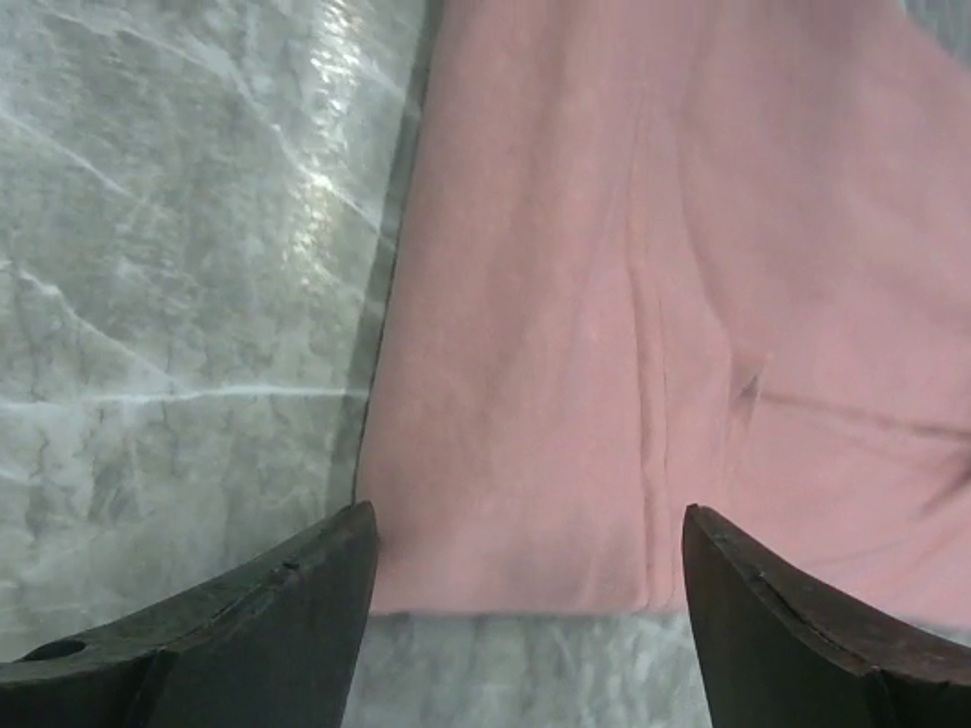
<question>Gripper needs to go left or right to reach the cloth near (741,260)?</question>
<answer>Right</answer>
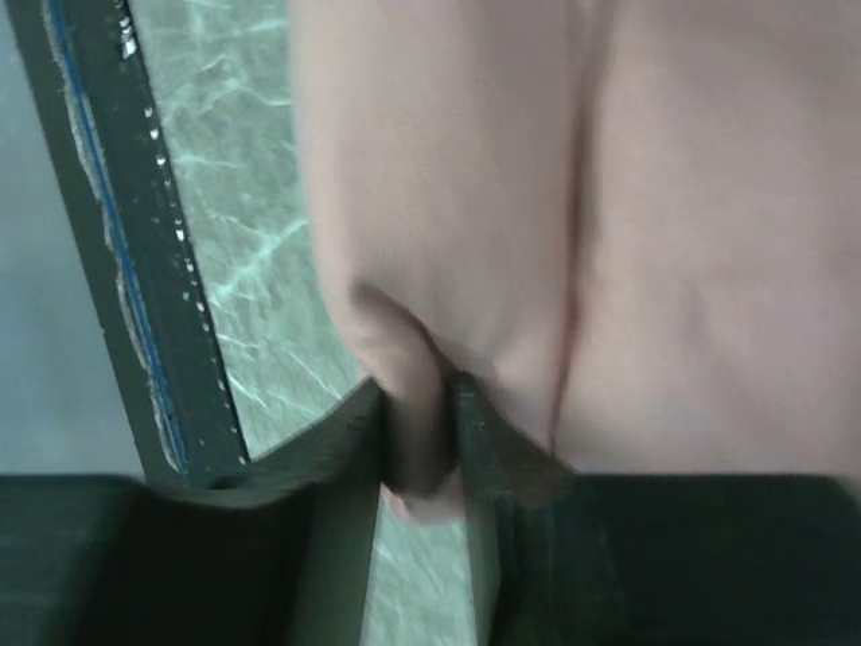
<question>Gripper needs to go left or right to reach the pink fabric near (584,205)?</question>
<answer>Right</answer>
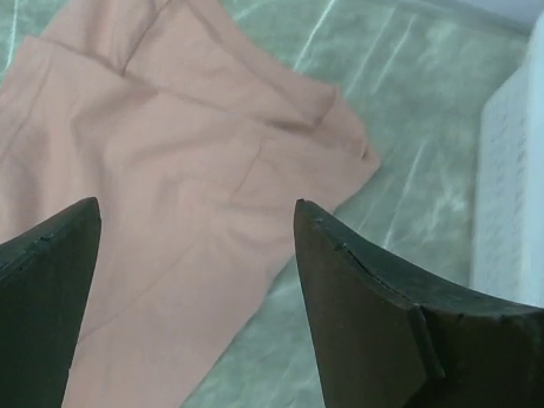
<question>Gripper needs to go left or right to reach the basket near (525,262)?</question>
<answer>Right</answer>
